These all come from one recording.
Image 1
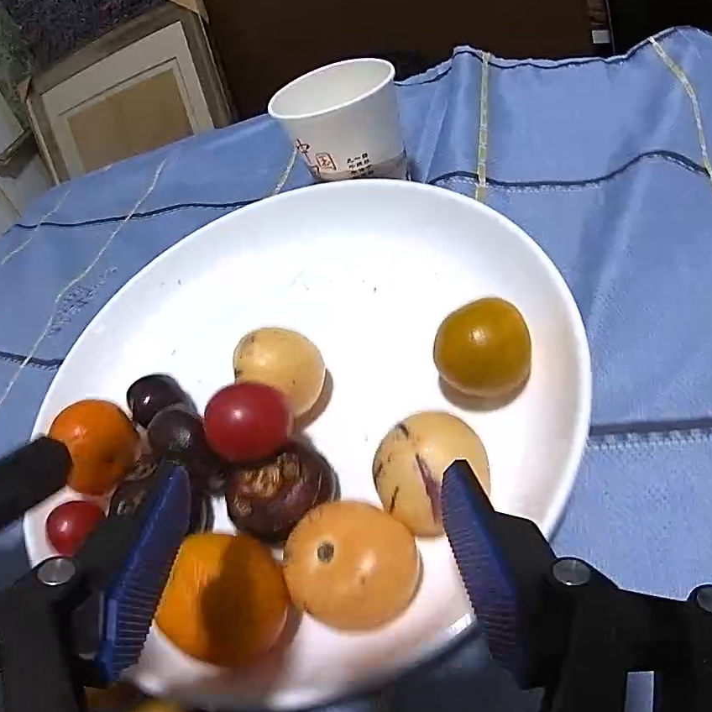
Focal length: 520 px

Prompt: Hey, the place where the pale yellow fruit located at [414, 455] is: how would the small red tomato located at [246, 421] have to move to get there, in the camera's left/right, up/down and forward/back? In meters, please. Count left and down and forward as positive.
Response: (-0.054, 0.007, -0.023)

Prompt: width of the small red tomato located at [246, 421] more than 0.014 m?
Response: yes

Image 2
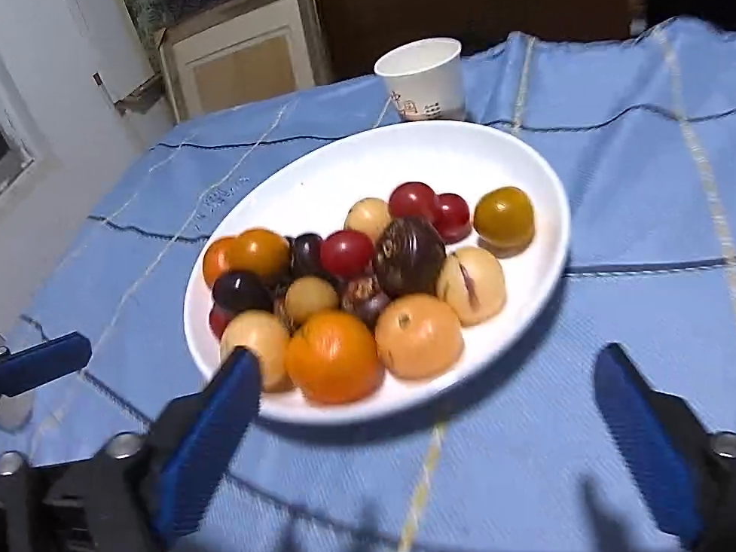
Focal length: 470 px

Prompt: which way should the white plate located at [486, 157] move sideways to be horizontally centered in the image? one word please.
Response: left

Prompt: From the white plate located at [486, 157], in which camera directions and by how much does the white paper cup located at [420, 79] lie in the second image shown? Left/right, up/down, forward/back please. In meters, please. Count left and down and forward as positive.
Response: (0.048, -0.063, 0.014)

